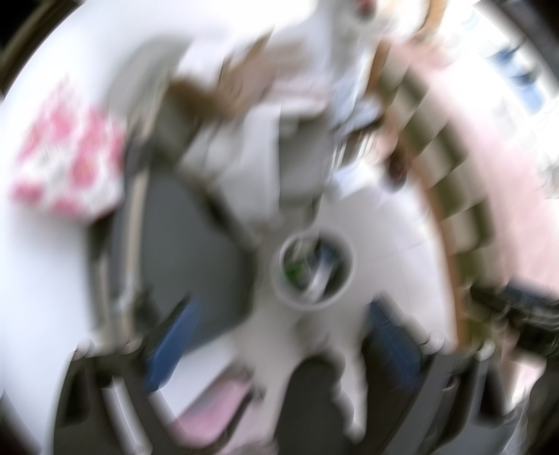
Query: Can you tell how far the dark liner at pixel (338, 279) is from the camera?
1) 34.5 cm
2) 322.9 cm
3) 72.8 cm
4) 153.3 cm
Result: 3
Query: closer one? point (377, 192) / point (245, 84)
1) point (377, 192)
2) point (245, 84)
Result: 2
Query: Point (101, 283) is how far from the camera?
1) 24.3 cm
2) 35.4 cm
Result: 1
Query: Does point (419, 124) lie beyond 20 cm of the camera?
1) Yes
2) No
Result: 1
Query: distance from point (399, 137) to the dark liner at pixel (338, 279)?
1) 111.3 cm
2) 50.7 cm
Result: 2
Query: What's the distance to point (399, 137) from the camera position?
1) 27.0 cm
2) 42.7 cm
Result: 2
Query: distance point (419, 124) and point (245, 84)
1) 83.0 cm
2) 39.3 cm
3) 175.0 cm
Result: 2
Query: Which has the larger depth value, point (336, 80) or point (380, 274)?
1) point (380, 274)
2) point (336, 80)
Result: 1
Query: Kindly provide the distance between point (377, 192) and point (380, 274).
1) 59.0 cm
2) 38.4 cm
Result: 2
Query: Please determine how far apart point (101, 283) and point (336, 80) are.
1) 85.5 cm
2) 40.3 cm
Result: 1
